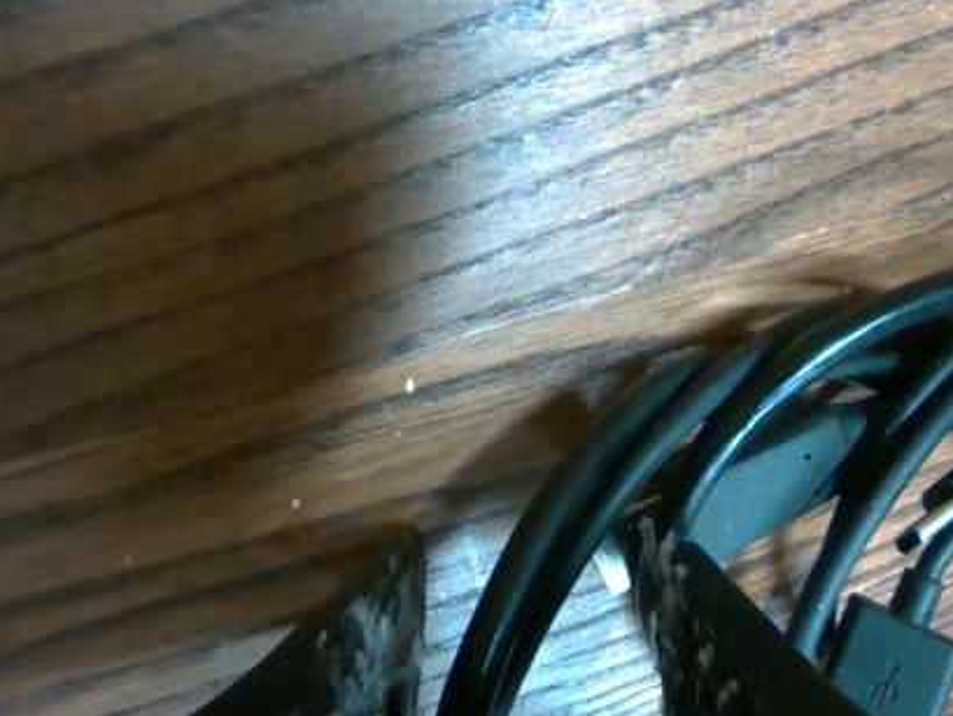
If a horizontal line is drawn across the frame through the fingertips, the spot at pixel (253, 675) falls below it.
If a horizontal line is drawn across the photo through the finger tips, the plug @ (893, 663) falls below it.
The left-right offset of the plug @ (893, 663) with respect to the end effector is 0.046m right.
